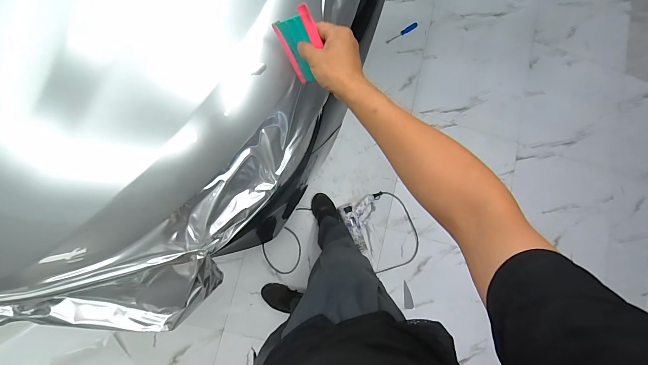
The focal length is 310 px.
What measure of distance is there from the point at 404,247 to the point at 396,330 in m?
1.06

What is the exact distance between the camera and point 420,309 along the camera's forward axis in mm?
1437

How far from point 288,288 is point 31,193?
4.522ft

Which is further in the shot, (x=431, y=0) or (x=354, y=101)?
(x=431, y=0)

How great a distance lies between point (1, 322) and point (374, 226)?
48.17 inches

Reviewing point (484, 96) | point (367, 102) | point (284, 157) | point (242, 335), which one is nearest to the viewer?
point (367, 102)

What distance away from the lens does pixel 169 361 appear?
50.68 inches

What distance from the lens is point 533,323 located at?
0.692 ft

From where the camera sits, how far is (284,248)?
1386mm

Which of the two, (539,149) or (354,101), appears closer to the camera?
(354,101)

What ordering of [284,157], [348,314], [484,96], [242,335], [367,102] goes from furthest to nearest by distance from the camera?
[484,96], [242,335], [284,157], [348,314], [367,102]

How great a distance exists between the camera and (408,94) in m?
1.58

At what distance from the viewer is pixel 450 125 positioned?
60.41 inches

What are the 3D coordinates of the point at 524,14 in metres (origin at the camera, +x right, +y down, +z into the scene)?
(1.037, -0.871, 1.581)

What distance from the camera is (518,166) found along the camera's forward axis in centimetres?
157.7

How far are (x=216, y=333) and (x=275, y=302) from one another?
11.41 inches

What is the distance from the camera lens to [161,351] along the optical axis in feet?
4.21

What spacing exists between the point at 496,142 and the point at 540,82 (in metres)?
0.40

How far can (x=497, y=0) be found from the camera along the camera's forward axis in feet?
5.36

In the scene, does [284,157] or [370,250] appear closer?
[284,157]

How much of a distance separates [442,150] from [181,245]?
481mm

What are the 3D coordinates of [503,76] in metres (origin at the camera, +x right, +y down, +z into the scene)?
(0.866, -0.513, 1.475)

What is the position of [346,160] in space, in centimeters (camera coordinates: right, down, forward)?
(10.7, -10.3, 142.0)
